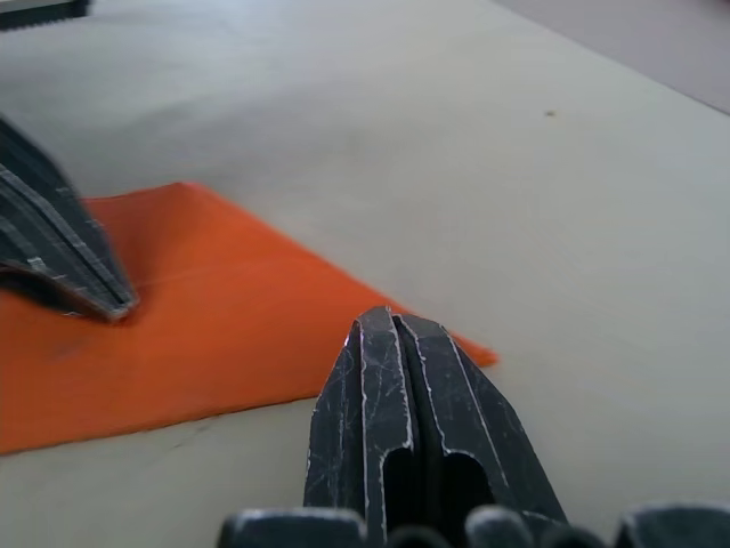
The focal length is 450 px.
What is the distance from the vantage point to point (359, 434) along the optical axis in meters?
0.061

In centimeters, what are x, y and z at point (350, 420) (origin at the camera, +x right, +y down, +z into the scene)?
(-0.2, 2.1, 6.3)

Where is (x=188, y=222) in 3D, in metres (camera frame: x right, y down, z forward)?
(-0.052, -0.014, 0.132)

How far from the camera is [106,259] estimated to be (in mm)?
103

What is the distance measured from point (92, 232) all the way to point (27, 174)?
0.70 inches

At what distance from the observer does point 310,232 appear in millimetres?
136

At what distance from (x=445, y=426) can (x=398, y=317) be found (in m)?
0.028

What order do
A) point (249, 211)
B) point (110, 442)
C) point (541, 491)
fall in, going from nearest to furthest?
point (541, 491)
point (110, 442)
point (249, 211)

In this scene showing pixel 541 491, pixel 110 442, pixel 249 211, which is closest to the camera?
pixel 541 491

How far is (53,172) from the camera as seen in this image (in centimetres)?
10.1

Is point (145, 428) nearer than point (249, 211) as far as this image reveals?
Yes

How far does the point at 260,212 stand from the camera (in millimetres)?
141

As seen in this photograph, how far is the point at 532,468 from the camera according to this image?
0.194ft

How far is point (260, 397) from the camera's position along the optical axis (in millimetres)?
96

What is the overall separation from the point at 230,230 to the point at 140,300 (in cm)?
3.2

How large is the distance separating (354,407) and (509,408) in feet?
0.077

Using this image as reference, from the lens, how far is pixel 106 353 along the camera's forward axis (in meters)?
0.106

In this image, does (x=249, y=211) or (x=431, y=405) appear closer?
(x=431, y=405)

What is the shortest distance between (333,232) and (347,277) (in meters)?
0.021

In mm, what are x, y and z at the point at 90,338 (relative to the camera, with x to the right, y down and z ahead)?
(-67, 17, 108)

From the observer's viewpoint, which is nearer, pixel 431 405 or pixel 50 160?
pixel 431 405

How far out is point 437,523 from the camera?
0.059 metres
